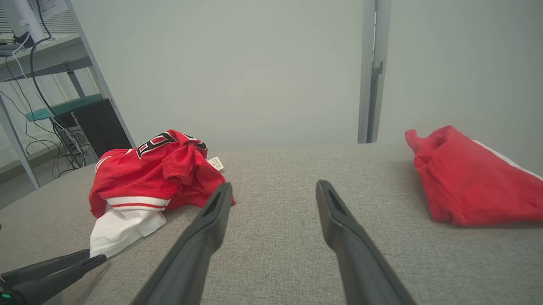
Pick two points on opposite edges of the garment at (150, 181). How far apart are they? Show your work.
True size ≈ 20.1 cm
Edge pixels: (92, 213), (207, 150)
Apparent size = √((207 − 92)² + (213 − 150)²) = 131 px
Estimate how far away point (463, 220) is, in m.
0.217
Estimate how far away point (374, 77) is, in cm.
64.8
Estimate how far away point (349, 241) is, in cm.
7.2
